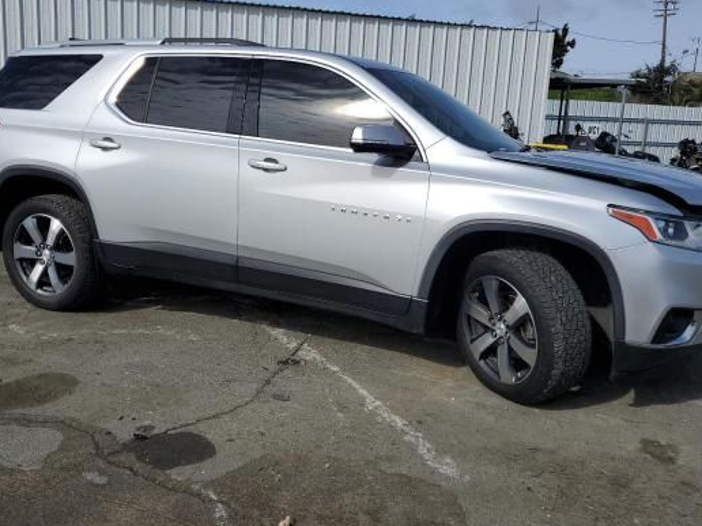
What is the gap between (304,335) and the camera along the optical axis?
4.81 m

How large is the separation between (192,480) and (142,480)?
0.20 metres

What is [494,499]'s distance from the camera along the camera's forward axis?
2.93 m

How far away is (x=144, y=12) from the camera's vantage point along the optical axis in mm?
14487

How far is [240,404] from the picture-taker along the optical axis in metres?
3.70

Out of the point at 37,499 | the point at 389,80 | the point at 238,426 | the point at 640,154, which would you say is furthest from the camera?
the point at 640,154

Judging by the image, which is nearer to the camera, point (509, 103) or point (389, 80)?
point (389, 80)

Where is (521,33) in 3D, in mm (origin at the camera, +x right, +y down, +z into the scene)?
(4104, -5528, 17110)

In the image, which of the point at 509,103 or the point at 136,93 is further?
the point at 509,103

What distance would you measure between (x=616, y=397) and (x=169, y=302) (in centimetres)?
322

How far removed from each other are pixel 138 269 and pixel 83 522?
7.60 feet

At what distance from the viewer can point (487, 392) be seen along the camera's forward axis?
13.1ft

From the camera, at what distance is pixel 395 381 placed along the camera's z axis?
411cm

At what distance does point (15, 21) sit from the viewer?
14010 mm

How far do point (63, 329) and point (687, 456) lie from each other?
3.76 metres

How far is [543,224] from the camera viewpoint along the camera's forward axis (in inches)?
140

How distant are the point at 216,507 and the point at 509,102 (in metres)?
16.0

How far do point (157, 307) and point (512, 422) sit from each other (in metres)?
2.81

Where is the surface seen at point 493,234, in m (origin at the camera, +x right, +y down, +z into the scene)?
(0.76, -0.15, 3.83)

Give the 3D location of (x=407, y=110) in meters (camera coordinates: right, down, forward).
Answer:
(0.32, -0.85, 3.98)

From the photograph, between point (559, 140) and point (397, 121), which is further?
point (559, 140)

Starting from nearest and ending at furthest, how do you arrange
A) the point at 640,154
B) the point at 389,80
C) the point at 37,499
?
1. the point at 37,499
2. the point at 389,80
3. the point at 640,154

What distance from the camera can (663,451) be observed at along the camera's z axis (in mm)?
3445
